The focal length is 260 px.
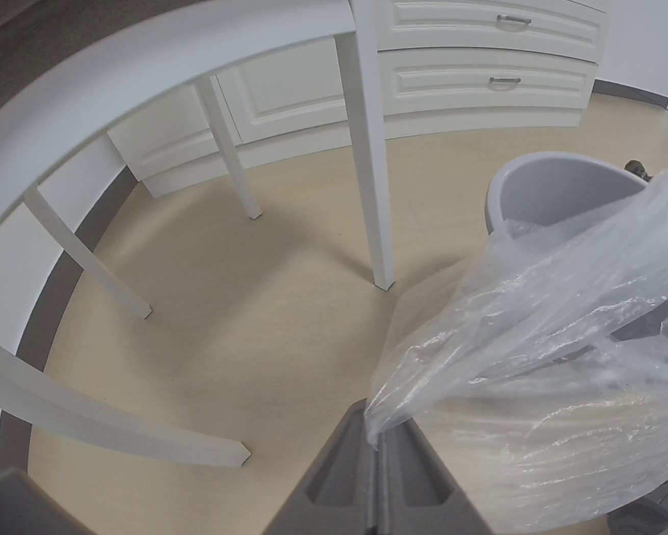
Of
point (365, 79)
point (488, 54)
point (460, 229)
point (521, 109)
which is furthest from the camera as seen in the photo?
point (521, 109)

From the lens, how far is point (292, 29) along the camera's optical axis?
0.130 metres

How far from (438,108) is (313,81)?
0.368 m

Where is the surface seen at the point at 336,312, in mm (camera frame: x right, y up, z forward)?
(3, -71, 413)

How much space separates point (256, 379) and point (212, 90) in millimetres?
484

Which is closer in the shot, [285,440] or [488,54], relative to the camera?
[285,440]

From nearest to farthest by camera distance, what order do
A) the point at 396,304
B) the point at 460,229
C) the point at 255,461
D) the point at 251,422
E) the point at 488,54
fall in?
the point at 255,461
the point at 251,422
the point at 396,304
the point at 460,229
the point at 488,54

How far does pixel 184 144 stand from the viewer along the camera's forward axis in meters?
0.705

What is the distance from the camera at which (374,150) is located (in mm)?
241

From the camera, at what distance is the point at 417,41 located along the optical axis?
520 mm

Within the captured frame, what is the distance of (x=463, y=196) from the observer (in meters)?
0.527

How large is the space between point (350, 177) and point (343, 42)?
19.28 inches

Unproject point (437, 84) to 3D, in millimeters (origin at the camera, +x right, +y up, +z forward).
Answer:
(273, 519, 612)

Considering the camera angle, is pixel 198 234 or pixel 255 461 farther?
pixel 198 234

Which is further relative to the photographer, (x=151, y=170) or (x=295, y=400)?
(x=151, y=170)

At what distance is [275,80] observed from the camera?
1.965 feet

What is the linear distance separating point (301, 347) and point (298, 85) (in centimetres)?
63.6

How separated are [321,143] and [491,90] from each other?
546 millimetres

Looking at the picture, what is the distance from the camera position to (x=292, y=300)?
0.446 metres

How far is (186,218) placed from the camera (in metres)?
0.698

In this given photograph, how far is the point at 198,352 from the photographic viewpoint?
1.381 feet

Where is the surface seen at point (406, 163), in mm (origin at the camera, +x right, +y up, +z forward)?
(185, 278, 653)

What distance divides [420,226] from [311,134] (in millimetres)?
459
